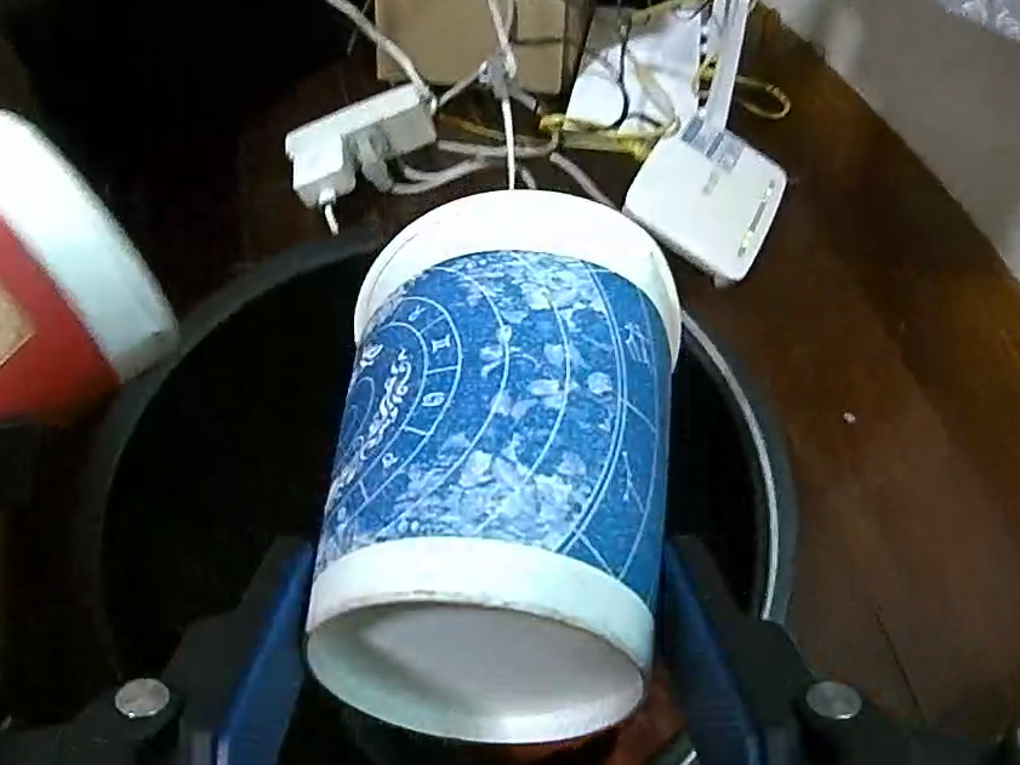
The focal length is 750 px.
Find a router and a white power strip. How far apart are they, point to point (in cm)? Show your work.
Router: pixel (704, 203), depth ≈ 58.2 cm
White power strip: pixel (365, 137), depth ≈ 63.5 cm
Offset across the image ≈ 29.3 cm
Depth offset = 63.5 - 58.2 = 5.3 cm
Distance = √(offset across the image² + depth offset²) = √(29.3² + 5.3²) = 29.8 cm
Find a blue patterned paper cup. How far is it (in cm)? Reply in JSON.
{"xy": [510, 435], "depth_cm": 10.5}
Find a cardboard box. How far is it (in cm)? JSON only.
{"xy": [474, 9], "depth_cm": 66.1}
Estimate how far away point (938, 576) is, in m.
0.429
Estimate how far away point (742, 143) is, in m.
0.618
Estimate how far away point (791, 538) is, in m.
0.213
